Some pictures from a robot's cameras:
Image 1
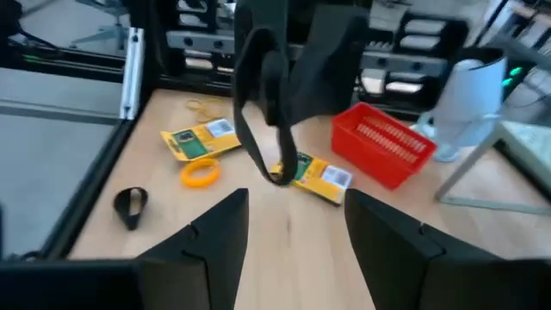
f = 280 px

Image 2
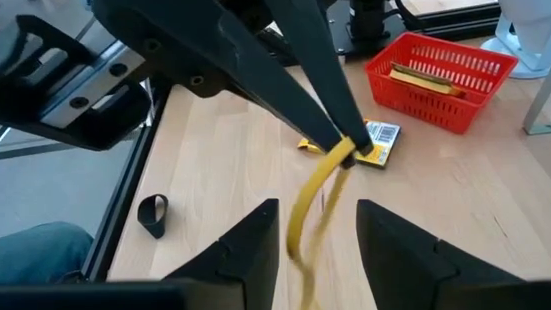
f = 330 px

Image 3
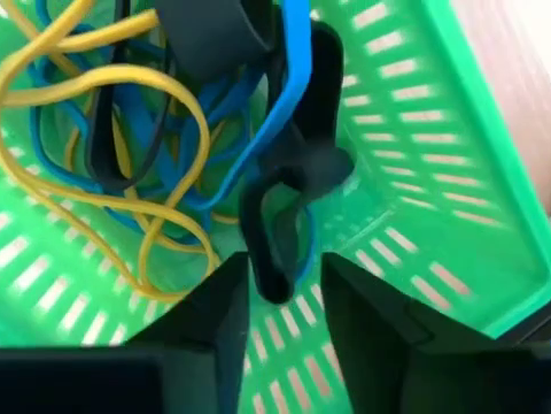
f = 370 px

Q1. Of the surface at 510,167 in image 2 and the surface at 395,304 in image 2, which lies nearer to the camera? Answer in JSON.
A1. {"estimate": "surface at 395,304 in image 2"}

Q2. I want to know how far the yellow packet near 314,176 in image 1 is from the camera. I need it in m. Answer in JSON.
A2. {"estimate_m": 0.418}

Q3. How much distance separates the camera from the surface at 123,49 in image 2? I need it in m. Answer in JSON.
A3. {"estimate_m": 0.120}

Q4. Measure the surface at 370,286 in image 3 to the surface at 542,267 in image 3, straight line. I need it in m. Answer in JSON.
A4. {"estimate_m": 0.048}

